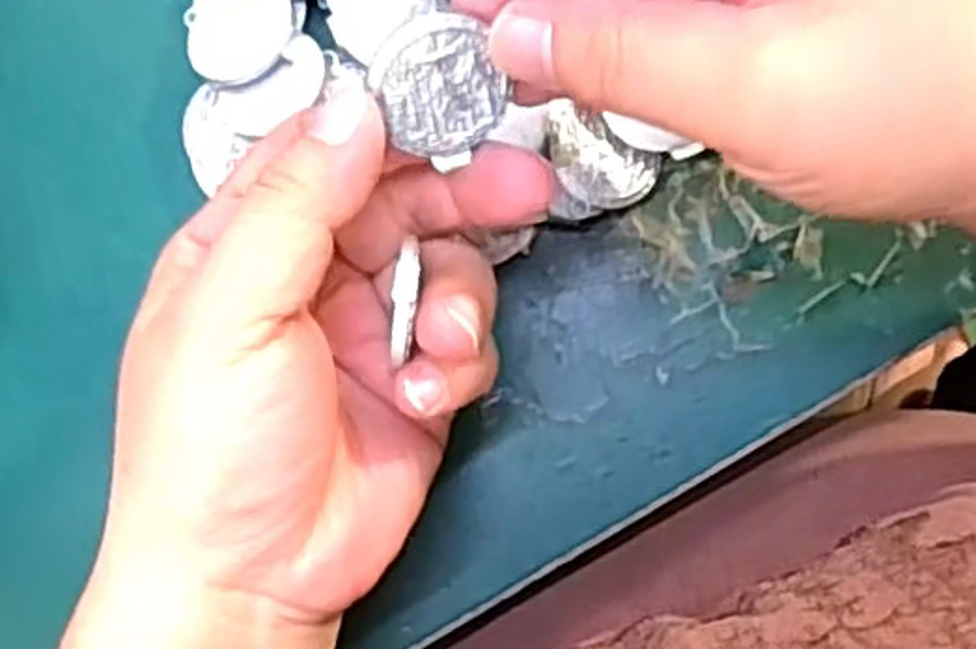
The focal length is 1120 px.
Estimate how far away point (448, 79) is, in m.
0.218
